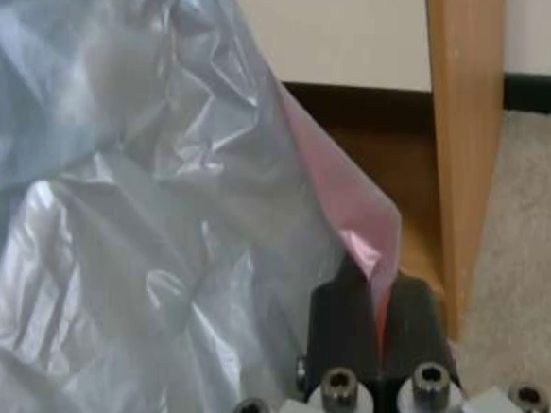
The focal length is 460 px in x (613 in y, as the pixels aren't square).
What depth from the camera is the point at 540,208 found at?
0.624m

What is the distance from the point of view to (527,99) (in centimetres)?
72.3

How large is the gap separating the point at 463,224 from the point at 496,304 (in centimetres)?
12.7

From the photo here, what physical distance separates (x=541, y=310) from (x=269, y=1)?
1.434ft

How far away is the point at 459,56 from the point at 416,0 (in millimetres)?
83

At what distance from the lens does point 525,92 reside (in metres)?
0.717

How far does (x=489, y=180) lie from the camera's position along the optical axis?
662 mm

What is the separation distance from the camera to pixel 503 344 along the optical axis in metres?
0.541

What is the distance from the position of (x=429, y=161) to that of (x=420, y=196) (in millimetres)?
52

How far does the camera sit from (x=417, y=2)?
35.0 cm

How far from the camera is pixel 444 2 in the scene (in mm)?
343

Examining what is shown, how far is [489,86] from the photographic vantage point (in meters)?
0.582

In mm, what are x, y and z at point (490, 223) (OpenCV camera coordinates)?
(317, 18, 644)

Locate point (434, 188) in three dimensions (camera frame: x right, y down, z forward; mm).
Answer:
(226, -20, 628)

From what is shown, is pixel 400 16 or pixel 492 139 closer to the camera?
pixel 400 16

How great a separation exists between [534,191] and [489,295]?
15.8 centimetres

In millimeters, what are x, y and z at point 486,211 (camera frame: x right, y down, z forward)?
(317, 5, 655)

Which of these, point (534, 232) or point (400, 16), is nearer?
point (400, 16)

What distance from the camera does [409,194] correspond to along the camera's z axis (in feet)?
2.072

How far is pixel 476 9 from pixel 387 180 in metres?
0.243
